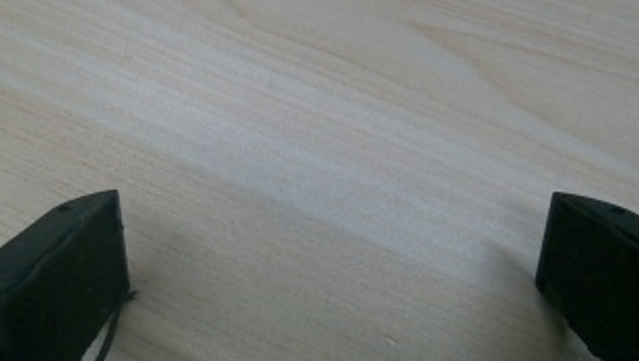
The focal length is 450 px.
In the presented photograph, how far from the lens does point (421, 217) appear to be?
10.9 centimetres

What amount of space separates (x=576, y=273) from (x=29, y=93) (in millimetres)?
138

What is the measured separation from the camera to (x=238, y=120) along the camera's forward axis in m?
0.119

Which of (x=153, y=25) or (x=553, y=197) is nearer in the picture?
(x=553, y=197)

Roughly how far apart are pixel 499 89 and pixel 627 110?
1.37 inches

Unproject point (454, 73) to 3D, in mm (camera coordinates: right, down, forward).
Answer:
(38, -31, 131)

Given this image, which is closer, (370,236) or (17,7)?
(370,236)

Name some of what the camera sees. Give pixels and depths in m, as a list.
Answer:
- bare worktop (320, 87): 0.126 m

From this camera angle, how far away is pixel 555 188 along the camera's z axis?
0.377 feet

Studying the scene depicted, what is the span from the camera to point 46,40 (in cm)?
12.8

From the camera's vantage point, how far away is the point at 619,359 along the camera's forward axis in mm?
74

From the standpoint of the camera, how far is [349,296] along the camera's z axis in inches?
3.89

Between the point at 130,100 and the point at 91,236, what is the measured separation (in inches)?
2.37

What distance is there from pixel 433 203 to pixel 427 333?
31mm

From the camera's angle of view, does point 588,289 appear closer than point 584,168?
Yes

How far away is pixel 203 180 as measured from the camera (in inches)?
4.33

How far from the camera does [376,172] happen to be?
11.4 cm

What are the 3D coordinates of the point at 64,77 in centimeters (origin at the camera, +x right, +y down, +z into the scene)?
(-7.3, -2.9, 12.3)
